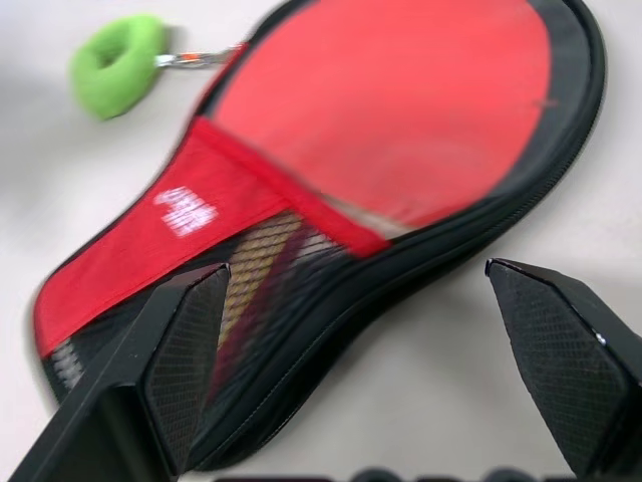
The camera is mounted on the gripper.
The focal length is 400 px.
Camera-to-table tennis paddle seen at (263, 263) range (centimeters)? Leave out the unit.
14.5

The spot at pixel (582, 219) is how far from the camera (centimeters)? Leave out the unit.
13.2

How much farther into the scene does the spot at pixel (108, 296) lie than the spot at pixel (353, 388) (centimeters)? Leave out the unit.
2.5

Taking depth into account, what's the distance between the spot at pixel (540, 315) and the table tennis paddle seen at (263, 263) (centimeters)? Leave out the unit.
9.2

